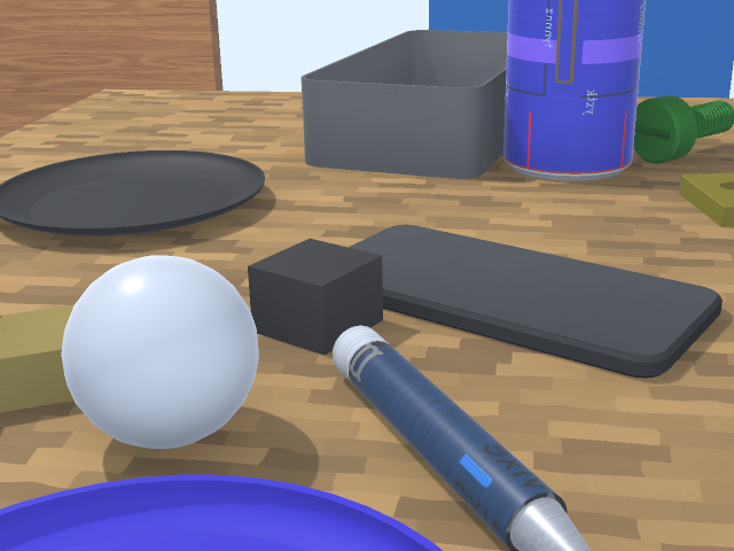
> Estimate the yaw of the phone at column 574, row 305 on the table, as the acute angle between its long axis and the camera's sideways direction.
36 degrees.
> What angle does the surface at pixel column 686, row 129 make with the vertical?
12 degrees.
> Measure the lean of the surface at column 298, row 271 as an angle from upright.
90 degrees.
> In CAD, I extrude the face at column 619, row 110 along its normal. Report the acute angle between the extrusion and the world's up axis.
90 degrees.
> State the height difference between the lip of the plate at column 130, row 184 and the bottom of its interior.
0.9 cm.
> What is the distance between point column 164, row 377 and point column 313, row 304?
9.0 cm.
